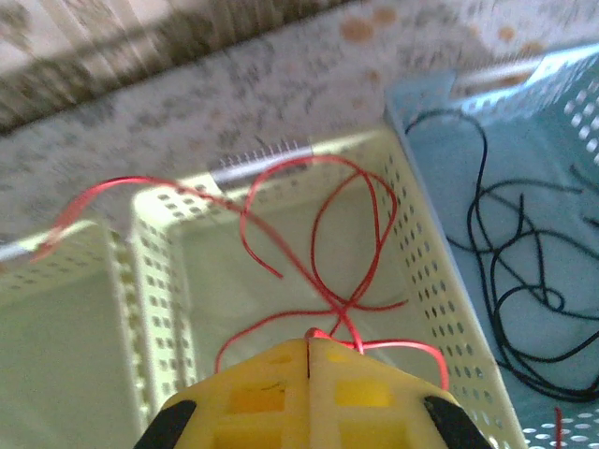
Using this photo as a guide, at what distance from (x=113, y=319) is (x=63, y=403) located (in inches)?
2.89

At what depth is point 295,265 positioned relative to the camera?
32.8 centimetres

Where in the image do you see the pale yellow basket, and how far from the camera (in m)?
(435, 299), 0.268 m

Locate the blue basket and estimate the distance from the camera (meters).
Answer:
[562, 94], 0.355 meters

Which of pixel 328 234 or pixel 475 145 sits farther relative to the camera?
pixel 475 145

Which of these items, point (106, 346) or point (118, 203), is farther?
point (118, 203)

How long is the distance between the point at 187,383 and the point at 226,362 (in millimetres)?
36

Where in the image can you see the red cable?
(342, 298)

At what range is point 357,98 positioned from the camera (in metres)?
0.393

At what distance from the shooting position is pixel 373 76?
15.84 inches

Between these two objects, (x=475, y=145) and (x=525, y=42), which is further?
(x=525, y=42)

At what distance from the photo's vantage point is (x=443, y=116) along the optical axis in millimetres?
345

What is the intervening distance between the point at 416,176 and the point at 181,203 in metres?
0.186

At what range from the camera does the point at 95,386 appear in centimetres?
29.8

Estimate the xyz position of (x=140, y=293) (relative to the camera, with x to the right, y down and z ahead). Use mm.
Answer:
(-108, 46, 243)

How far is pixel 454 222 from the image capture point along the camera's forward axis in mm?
340

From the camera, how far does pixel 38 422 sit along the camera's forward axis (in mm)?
289

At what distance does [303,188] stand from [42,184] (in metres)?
0.265

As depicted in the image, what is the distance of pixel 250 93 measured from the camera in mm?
397

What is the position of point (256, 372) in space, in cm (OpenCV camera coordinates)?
(-0.9, 3.0, 7.4)
